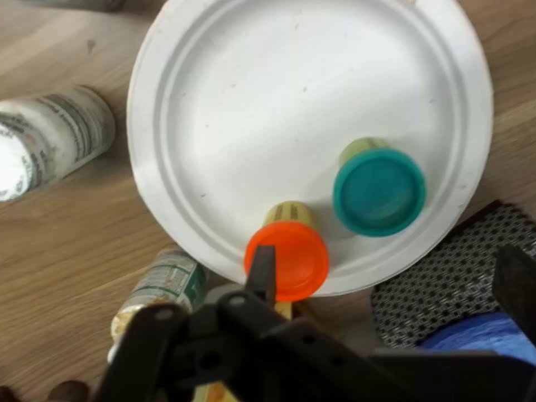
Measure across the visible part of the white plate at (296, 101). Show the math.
True size ~ 21.9 cm
Edges: (129, 148), (489, 148)
Size in pixels = 489 - 129 = 360 px
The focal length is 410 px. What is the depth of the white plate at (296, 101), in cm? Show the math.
Depth = focal length * true size / size in pixels = 410 * 21.9 / 360 = 24.9 cm
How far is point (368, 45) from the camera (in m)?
0.240
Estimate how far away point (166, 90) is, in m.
0.237
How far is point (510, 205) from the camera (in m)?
0.268
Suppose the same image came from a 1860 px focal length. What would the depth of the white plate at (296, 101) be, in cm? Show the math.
Depth = focal length * true size / size in pixels = 1860 * 21.9 / 360 = 113.2 cm
